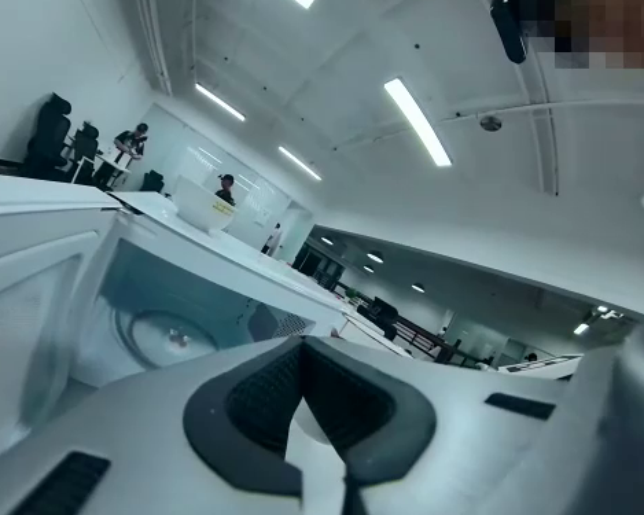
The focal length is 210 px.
**distance from camera to pixel (308, 289)? (in m) No need to be exact. Just the number.**
0.3

**I'd like the distance from the camera to pixel (284, 159). (in m) No need to be exact. Just the number.**
5.2

**What's the range from the camera to pixel (269, 91)? (in m) No need to be exact. Just the number.**
3.6

**Compute the depth of pixel (478, 195) in camera coordinates. (in m) No need to be exact. Just the number.**
2.8

**Compute the depth of pixel (210, 125) in camera coordinates. (in m) No need to be exact. Just the number.**
4.2

**How far does pixel (368, 221) lie from the point of view of this shot? (in m) No need to be exact. Just the number.**
4.4

